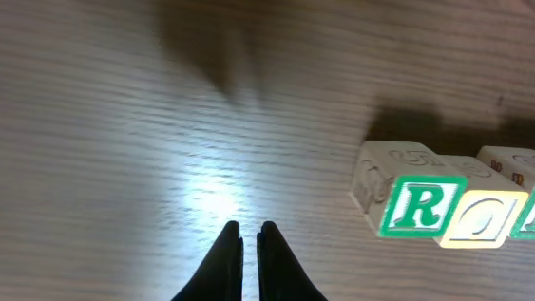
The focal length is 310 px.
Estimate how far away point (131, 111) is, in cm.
12.4
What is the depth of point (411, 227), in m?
0.124
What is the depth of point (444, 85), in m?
0.133
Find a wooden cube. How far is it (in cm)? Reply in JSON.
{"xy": [523, 164], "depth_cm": 13.2}
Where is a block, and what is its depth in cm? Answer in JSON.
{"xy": [409, 185], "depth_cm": 11.6}
